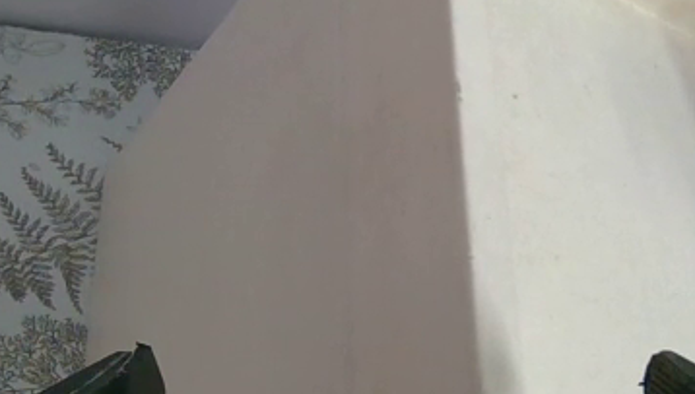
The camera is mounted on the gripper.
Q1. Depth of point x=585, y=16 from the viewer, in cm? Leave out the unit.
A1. 30.1

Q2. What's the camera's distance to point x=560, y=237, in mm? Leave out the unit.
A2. 247

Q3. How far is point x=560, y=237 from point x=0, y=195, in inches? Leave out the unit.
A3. 11.2

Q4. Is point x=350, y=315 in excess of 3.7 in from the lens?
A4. Yes

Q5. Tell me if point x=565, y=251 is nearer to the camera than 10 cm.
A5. No

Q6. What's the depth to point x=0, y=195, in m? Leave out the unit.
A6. 0.414

